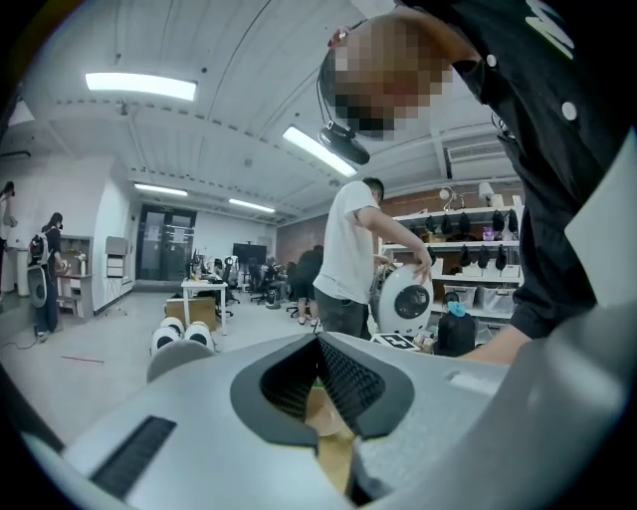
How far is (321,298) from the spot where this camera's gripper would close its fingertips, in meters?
0.664

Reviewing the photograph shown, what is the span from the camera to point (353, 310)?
70.5cm

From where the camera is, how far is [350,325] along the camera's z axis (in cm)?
70.5

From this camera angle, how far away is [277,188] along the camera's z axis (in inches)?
134.82

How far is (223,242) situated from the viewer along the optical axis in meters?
4.399

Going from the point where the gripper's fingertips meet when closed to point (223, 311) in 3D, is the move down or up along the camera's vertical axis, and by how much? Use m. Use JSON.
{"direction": "down", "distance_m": 0.721}

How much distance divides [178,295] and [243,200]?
254.9cm

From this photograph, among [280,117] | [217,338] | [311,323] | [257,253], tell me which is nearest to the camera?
[280,117]

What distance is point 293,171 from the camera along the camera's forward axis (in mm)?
2719

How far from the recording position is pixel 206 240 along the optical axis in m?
4.046

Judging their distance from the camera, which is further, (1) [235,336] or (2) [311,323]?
(2) [311,323]

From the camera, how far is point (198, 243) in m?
3.892

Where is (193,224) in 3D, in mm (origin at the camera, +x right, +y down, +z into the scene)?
(-3734, -949, 3848)

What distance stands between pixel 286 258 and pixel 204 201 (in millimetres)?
3117

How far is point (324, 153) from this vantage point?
66.51 inches

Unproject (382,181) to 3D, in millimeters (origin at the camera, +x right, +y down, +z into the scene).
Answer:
(1419, -1540, 2798)

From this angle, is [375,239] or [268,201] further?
[268,201]

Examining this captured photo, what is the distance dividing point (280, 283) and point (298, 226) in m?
2.028

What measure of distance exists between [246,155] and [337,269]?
2.637 m

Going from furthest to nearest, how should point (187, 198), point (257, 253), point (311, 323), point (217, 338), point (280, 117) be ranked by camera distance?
point (257, 253)
point (187, 198)
point (311, 323)
point (217, 338)
point (280, 117)

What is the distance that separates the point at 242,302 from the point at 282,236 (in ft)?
9.370

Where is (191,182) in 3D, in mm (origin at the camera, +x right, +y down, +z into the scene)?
(-2843, -1680, 2689)

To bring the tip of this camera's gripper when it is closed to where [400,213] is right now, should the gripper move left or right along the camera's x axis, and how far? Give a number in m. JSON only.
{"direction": "right", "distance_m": 1.653}

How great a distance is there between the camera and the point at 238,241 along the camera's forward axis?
4714mm

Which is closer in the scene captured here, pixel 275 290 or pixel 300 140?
pixel 300 140

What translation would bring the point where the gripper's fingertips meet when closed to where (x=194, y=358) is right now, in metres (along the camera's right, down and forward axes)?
(-0.463, 0.337, 0.300)

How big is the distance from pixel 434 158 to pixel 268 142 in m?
2.662
